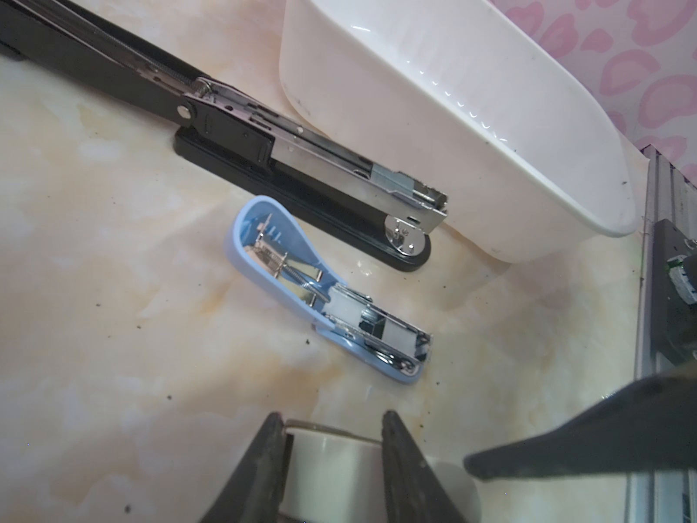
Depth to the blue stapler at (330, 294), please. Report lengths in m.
approx. 0.132 meters

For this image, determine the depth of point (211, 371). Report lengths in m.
approx. 0.114 meters

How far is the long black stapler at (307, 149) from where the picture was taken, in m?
approx. 0.142 meters

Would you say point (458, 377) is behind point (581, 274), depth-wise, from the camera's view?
no

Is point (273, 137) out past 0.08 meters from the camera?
yes

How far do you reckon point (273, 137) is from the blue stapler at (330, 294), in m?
approx. 0.075 meters

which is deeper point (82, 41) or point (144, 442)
point (82, 41)

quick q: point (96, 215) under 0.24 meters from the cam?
yes

